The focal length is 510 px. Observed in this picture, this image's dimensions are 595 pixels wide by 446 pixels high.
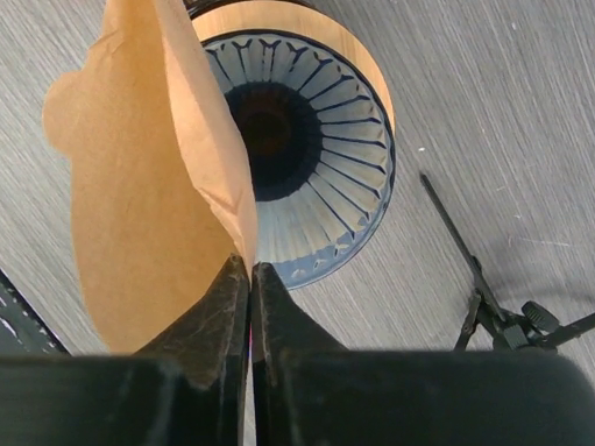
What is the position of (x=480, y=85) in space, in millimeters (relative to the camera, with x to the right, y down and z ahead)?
(115, -87, 325)

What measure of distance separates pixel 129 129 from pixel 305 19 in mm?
109

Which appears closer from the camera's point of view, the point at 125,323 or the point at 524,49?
the point at 125,323

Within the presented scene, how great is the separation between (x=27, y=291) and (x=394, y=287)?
0.262 metres

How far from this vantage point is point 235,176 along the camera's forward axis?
129mm

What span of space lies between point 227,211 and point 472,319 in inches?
11.54

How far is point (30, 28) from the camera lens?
0.285 metres

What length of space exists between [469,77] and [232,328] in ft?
0.928

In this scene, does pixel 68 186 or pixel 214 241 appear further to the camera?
pixel 68 186

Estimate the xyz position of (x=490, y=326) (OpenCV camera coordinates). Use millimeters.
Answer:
(128, 69, 347)

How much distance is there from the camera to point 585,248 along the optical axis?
37.5 centimetres

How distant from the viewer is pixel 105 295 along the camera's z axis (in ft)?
0.531

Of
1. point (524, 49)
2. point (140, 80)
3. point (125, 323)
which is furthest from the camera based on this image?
point (524, 49)

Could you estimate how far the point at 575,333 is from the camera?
0.349 meters

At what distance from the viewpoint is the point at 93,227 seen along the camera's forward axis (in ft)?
0.497

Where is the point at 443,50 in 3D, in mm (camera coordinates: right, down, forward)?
(89, -107, 315)

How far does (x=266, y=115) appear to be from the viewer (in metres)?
0.233

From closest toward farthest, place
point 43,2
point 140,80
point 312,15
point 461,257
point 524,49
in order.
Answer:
1. point 140,80
2. point 312,15
3. point 43,2
4. point 524,49
5. point 461,257

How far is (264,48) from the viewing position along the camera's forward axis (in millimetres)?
180

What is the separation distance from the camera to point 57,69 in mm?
294

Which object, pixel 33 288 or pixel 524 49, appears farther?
pixel 33 288

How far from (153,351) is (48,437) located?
51mm

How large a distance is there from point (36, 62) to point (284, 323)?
0.909ft
